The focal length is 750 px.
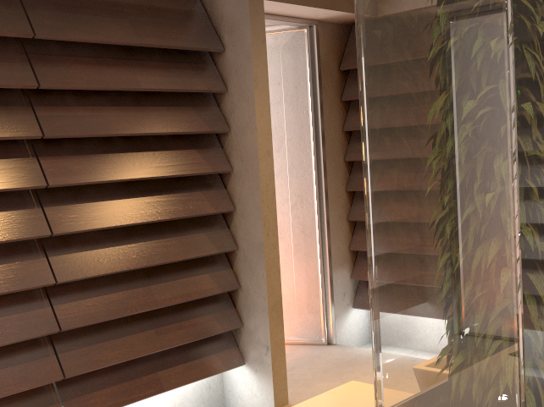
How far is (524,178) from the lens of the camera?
1.47m

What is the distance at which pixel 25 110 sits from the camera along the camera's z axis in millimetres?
2880

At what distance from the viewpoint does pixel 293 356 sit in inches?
176

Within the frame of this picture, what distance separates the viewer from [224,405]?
3794 mm

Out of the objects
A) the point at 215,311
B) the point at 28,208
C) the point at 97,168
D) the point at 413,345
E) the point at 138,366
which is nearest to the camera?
the point at 413,345

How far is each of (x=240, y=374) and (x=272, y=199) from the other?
0.89 metres

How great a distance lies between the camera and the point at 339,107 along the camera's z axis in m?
4.72

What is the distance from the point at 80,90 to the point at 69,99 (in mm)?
81

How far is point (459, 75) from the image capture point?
4.89 feet

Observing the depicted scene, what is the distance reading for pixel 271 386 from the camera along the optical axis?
140 inches

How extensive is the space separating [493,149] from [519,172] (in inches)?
2.6

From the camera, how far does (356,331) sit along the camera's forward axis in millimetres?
4853

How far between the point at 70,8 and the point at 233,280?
1.44 m

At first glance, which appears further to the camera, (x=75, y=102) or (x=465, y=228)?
(x=75, y=102)

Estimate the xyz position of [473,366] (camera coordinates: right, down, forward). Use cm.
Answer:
(41, 33, 153)

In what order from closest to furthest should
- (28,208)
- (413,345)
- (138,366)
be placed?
(413,345) → (28,208) → (138,366)

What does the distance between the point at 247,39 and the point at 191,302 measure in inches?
49.1

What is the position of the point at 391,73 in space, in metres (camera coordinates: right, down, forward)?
(0.25, -0.28, 1.60)

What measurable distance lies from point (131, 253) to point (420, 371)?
1844 mm

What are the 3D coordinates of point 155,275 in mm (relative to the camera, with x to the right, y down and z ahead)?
(-520, 322, 3347)

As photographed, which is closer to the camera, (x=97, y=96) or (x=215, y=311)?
(x=97, y=96)

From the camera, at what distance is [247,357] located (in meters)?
3.65

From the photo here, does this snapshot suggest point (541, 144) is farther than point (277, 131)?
No
